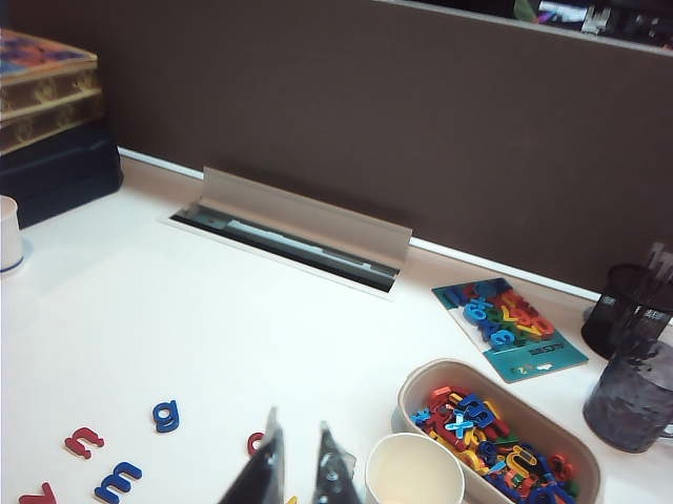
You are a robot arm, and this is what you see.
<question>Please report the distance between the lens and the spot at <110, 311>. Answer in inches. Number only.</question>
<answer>22.8</answer>
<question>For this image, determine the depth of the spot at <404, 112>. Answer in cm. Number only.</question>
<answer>66.9</answer>
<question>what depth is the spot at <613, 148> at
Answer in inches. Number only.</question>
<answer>23.5</answer>
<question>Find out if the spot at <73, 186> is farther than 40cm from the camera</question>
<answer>Yep.</answer>
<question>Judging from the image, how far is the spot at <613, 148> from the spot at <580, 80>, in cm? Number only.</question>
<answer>9.6</answer>
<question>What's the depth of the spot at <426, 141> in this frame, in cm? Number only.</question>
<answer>68.0</answer>
